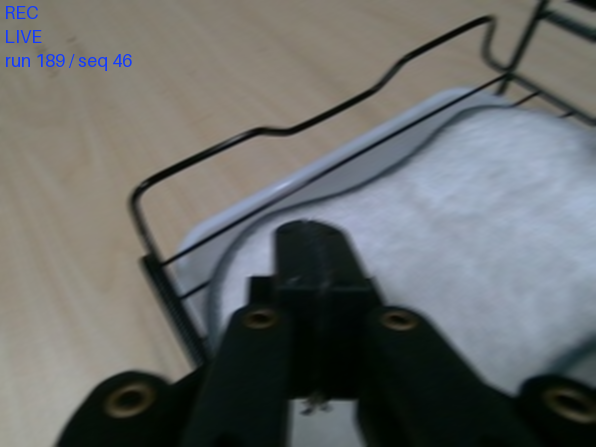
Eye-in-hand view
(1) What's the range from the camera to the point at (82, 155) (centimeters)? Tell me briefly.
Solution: 23.2 cm or so.
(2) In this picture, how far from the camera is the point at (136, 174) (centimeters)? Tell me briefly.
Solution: Roughly 22.3 cm.
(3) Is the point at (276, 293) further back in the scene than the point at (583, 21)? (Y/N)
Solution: N
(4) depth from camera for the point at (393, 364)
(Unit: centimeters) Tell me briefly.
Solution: 6.0 cm.
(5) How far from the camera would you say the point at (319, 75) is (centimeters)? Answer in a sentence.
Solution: It's roughly 26.9 cm from the lens.
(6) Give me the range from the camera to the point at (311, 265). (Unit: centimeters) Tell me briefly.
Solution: Close to 8.5 cm.
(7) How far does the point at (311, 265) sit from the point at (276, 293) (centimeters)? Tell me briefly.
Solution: Roughly 1.1 cm.
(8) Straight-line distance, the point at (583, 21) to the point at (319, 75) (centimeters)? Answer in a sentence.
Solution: The distance is about 18.6 cm.
